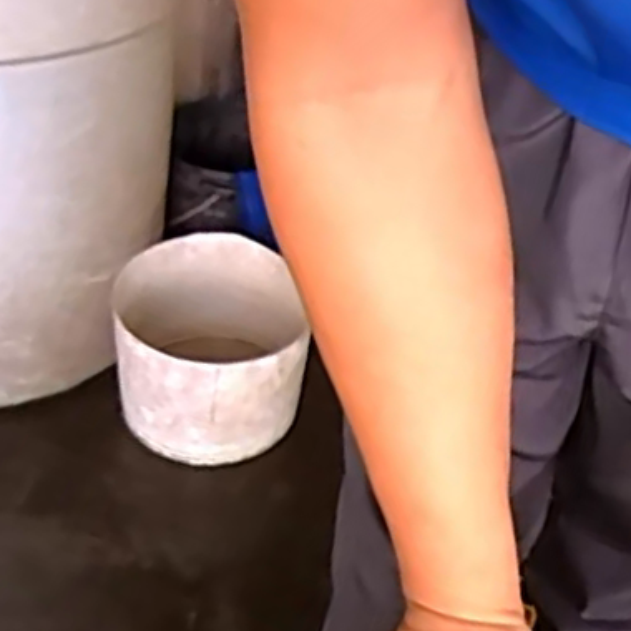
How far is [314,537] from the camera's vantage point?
1310 millimetres

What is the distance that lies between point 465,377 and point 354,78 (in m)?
0.131

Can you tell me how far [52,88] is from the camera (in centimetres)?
116.8

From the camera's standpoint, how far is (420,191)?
361mm

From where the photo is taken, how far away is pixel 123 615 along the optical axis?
47.51 inches

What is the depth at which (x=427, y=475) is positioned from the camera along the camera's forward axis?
0.397 meters

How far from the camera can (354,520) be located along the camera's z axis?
881 mm

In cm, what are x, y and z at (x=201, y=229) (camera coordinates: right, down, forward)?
(-17.8, -13.6, 152.3)

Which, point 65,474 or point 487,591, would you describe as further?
point 65,474

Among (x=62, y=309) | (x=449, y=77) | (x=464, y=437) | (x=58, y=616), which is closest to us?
(x=449, y=77)

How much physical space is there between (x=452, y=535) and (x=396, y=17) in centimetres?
21.0

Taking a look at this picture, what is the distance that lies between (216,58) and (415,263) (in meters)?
1.507

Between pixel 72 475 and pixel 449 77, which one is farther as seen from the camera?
pixel 72 475

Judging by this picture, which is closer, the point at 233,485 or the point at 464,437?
the point at 464,437

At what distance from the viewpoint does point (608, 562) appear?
84.9 cm

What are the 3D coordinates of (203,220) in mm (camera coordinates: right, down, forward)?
(-179, -155, 1548)

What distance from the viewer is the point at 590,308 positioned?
1.764 feet

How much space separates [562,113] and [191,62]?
1.363 meters

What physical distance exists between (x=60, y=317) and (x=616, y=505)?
84.8cm

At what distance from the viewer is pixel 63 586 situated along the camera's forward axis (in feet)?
4.020

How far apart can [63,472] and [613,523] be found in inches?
32.29

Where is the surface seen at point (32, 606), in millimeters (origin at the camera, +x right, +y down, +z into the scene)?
(-330, 336, 1197)

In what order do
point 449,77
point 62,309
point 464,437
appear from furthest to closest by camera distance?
point 62,309
point 464,437
point 449,77
